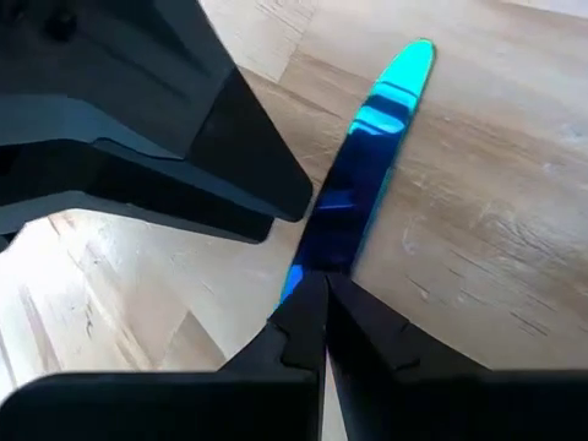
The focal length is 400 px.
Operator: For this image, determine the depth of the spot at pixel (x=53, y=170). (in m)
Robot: 0.098m
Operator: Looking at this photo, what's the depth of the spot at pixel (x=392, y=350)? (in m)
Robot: 0.064m
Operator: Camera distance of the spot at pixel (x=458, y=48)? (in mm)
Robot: 95mm
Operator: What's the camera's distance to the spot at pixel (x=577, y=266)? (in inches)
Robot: 2.7in
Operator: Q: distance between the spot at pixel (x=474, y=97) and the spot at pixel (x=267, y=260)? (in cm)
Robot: 7.0cm
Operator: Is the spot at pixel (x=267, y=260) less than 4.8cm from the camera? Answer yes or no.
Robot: no
